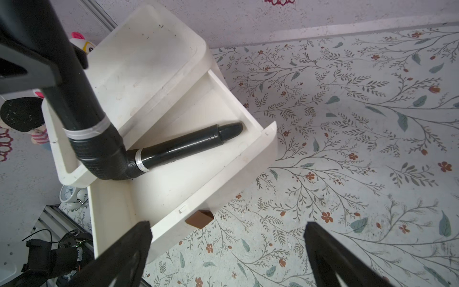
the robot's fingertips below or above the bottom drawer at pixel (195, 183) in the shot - below
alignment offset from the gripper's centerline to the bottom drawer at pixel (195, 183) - 2.0 inches to the left, 3.1 inches down
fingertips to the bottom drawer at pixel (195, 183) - 6.3 inches
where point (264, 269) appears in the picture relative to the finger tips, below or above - below
